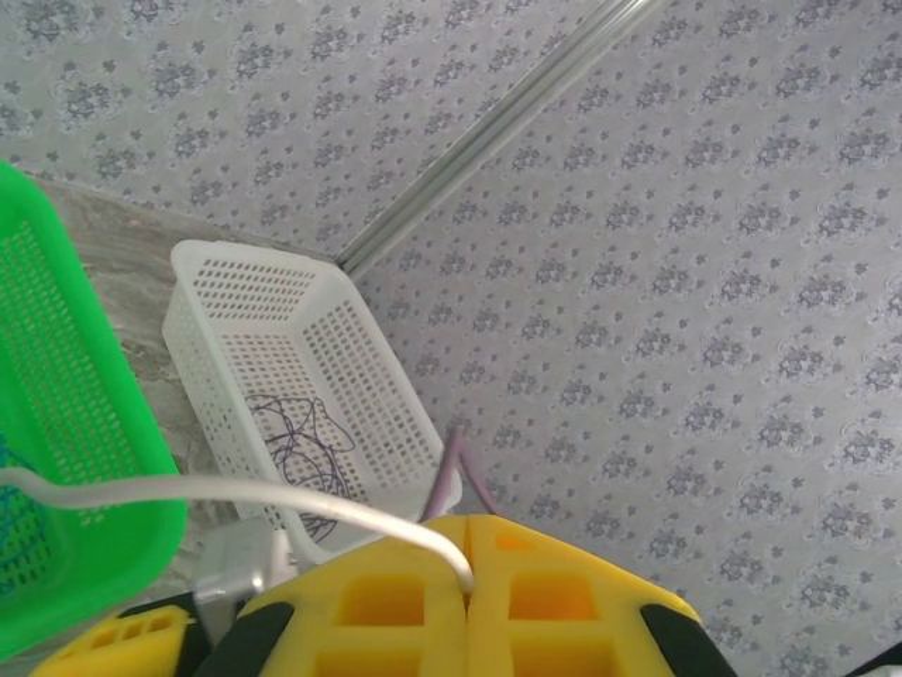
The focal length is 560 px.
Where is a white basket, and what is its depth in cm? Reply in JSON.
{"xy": [264, 323], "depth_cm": 69.9}
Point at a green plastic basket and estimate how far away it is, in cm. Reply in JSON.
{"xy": [76, 419], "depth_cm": 41.4}
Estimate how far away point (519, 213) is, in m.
0.860
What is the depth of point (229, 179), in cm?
73.5
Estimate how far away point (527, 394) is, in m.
0.833
